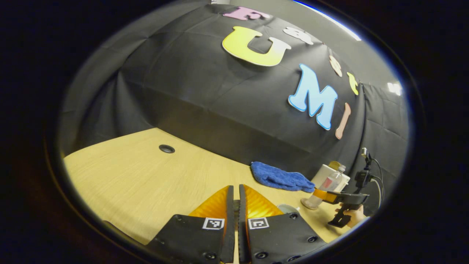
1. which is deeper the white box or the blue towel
the white box
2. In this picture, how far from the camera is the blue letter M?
0.501 m
